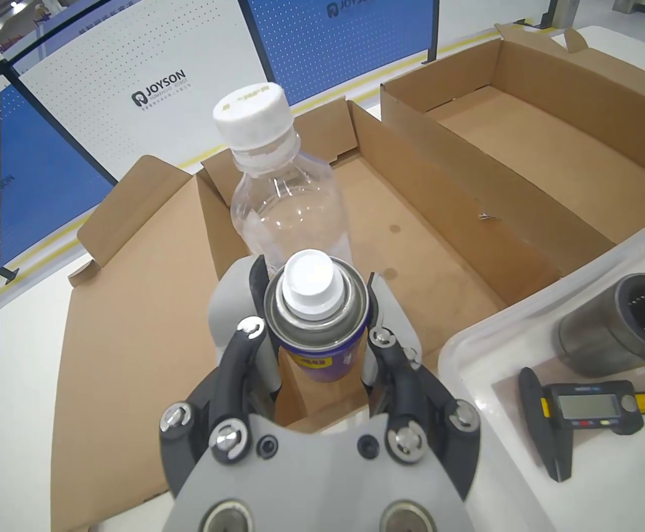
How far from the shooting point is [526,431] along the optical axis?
0.521 feet

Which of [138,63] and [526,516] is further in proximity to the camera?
[138,63]

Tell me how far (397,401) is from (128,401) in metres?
0.243

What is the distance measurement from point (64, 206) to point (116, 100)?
39.89 inches

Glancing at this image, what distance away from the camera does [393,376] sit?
0.078m

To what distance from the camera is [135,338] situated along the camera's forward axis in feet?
0.760

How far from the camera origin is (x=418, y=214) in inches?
10.62

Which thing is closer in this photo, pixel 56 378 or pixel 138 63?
pixel 56 378

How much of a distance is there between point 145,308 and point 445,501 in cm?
28.2

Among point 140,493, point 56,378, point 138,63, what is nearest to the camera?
point 140,493

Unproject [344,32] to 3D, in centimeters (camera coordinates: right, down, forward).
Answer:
(21.8, -186.9, 174.9)

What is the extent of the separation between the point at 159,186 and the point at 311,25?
2175mm

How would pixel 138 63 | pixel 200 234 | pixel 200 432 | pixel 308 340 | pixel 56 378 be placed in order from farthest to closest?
1. pixel 138 63
2. pixel 56 378
3. pixel 200 234
4. pixel 308 340
5. pixel 200 432

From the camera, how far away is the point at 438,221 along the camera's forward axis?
0.243 meters

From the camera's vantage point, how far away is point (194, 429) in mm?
69

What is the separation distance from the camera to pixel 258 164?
99mm

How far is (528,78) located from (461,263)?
31.9 centimetres

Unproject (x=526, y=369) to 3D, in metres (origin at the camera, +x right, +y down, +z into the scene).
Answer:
(0.158, 0.070, 0.172)

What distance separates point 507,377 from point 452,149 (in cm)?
21.8

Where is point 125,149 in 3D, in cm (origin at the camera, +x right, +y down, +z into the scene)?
(-147.2, -97.2, 177.7)

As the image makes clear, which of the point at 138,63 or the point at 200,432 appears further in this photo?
the point at 138,63

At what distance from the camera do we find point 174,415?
0.232 feet

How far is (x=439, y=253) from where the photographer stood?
0.791ft
